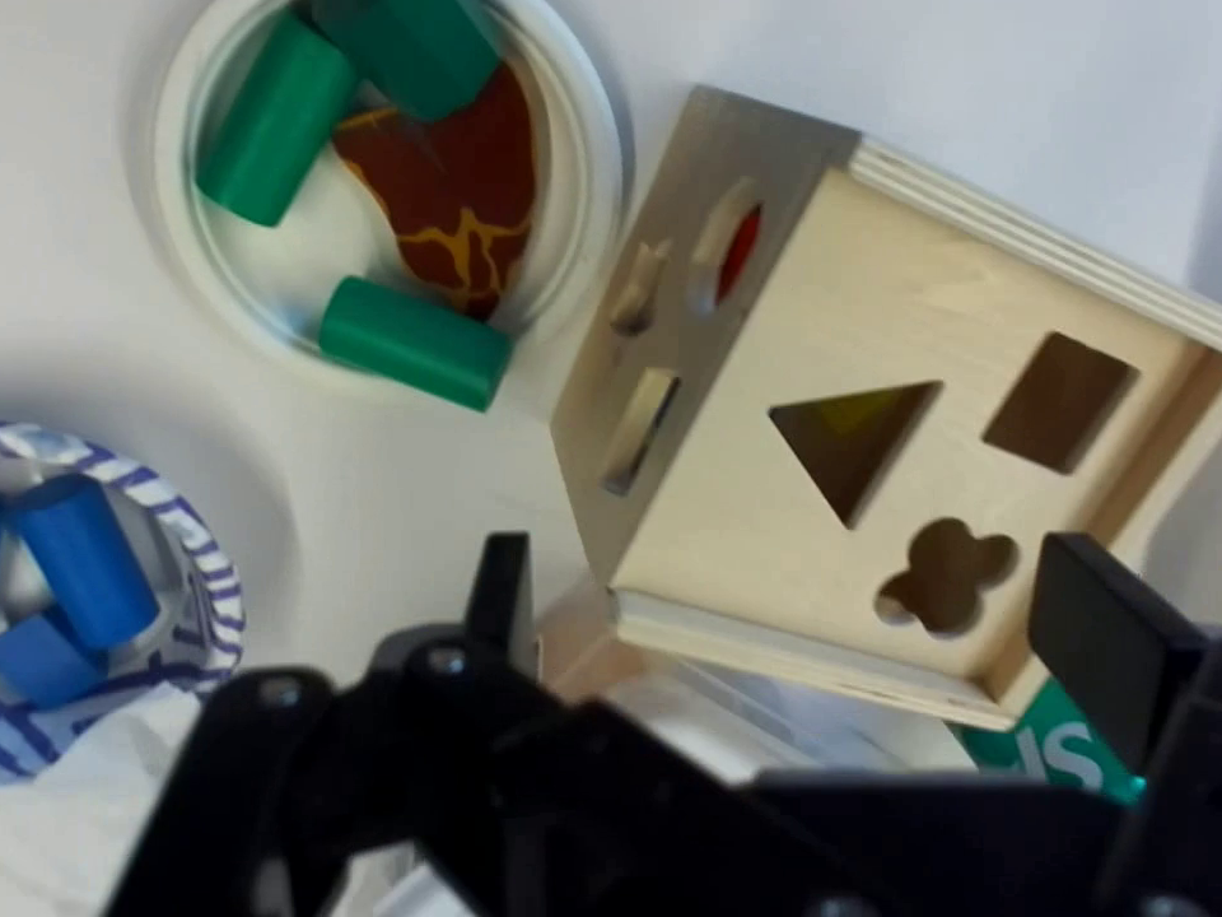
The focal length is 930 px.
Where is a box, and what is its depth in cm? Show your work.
Position in the image: (724, 510)
Edge pixels: (770, 676), (997, 203)
Size in the image = √((997 − 770)² + (676 − 203)²) = 525 px
Physical size ≈ 13.9 cm
Depth = focal length × physical size ÷ size in the image = 930 × 13.9 ÷ 525 = 24.6 cm
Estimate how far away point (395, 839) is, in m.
0.12
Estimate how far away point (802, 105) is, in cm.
33.4
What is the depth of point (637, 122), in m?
0.33
